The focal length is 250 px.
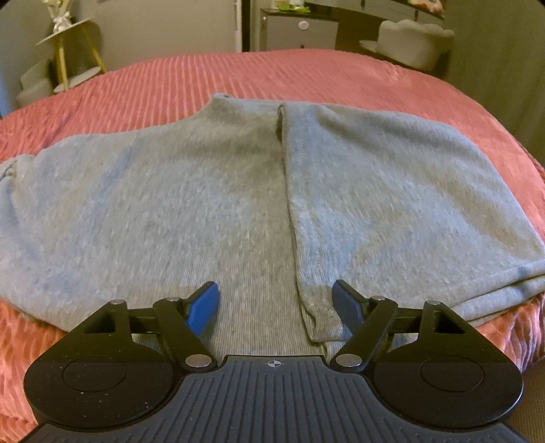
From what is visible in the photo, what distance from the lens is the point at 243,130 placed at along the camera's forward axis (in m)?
0.224

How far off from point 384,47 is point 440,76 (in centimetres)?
50.1

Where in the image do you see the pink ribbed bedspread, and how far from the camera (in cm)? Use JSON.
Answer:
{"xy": [341, 78], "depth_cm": 40.9}

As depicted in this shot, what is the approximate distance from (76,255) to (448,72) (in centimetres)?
190.8

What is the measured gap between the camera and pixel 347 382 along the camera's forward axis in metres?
0.051

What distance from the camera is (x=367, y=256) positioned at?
0.171 metres

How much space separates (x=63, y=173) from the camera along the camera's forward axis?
185 millimetres

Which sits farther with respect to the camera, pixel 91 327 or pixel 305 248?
pixel 305 248

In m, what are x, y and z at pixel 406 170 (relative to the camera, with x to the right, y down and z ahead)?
(0.135, -0.053, 0.229)

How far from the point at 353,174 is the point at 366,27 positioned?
1530 mm

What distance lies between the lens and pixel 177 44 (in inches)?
53.40

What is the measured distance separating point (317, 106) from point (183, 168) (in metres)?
0.152

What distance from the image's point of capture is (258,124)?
22.6 cm

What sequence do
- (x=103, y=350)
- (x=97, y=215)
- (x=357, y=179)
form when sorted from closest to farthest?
1. (x=103, y=350)
2. (x=97, y=215)
3. (x=357, y=179)

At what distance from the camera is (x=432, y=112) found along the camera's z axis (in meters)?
0.392

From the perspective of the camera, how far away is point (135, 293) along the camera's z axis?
141 millimetres

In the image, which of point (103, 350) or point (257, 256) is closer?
point (103, 350)

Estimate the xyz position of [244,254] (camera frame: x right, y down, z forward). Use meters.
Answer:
(-0.019, 0.021, 0.166)
